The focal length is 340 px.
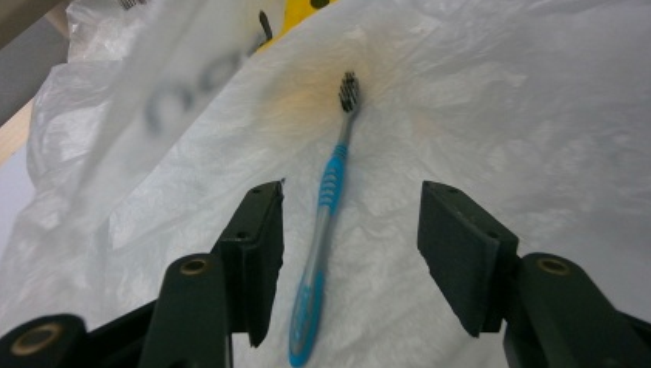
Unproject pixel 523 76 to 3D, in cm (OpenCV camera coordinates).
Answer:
(12.9, -7.0, 21.7)

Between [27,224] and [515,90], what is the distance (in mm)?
357

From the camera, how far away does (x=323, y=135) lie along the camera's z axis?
0.229 meters

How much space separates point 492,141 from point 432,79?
0.201 ft

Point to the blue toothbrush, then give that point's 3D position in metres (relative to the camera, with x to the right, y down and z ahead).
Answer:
[325,223], at (0.000, 0.023, 0.198)

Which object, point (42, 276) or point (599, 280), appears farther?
point (42, 276)

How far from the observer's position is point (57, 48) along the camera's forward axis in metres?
1.799

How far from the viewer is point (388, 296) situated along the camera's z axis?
17.3cm

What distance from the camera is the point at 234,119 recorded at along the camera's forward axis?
25.7cm

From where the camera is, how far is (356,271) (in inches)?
7.19

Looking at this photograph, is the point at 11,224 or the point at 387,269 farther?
the point at 11,224

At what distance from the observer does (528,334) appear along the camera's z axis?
6.5cm

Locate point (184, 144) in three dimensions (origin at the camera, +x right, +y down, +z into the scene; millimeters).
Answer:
(-108, -30, 257)

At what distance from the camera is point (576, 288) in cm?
6.1

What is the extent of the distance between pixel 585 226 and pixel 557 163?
0.038 metres

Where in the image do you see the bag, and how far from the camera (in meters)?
[538, 115], 0.202 meters

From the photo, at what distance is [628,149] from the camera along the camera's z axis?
182 mm

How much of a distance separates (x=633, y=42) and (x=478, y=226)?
233mm

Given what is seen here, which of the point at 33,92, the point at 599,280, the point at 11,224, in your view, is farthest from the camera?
the point at 33,92
